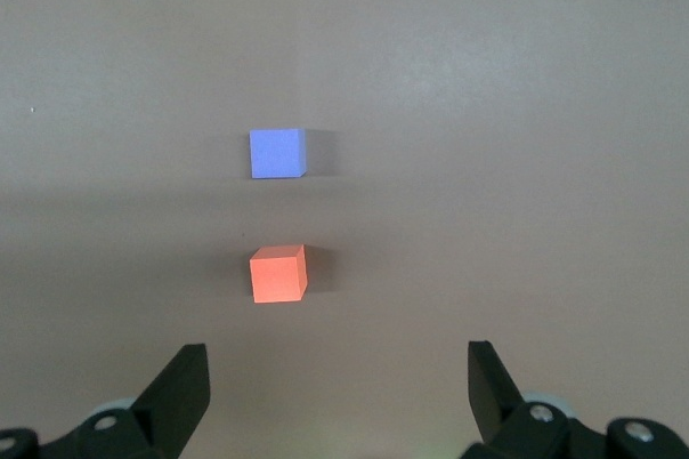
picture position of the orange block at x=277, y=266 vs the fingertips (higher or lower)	higher
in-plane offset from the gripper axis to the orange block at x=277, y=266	left 10.3 cm, down 8.9 cm
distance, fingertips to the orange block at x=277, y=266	42.9 cm
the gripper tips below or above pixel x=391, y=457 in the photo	above
